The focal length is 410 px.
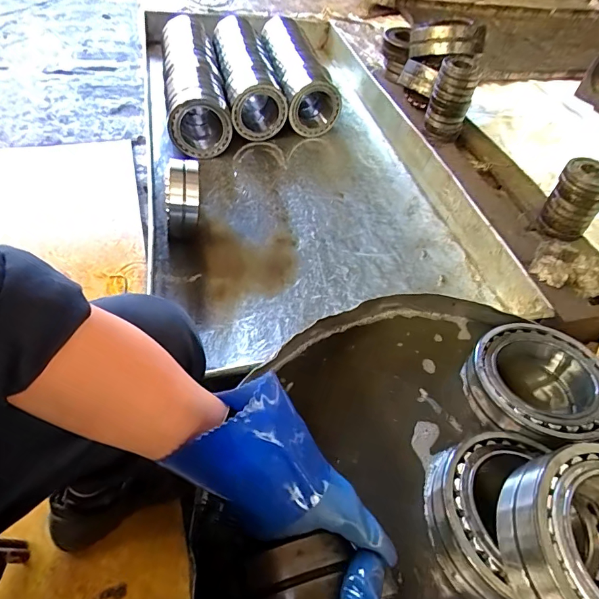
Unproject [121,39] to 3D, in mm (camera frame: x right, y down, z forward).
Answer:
(-709, -1036, 1645)

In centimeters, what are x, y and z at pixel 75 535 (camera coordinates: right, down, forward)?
(-33.5, 35.2, 61.7)

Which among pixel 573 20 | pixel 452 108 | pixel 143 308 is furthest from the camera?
pixel 573 20

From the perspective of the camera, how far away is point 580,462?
1.210 ft

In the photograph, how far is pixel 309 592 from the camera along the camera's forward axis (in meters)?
0.32

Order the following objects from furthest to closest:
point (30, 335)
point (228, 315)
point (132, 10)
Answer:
point (132, 10), point (228, 315), point (30, 335)

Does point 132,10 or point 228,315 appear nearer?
point 228,315

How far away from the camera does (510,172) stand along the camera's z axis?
119.1 cm

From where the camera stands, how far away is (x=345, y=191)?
104.9cm

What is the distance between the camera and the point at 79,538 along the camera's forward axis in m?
0.62

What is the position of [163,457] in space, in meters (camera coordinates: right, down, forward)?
(-0.107, 0.125, 0.326)

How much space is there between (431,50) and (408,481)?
3.894 ft

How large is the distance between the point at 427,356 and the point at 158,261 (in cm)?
59.2

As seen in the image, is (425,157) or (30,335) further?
(425,157)

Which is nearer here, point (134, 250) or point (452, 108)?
point (134, 250)

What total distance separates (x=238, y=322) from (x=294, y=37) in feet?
2.90

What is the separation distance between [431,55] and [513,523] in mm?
1200

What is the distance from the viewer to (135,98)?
1.40 meters

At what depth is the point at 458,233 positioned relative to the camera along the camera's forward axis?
956 millimetres

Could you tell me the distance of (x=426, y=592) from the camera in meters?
0.39

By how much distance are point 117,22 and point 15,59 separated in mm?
436

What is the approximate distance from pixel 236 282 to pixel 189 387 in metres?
0.54

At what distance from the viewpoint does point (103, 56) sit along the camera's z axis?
1562 millimetres
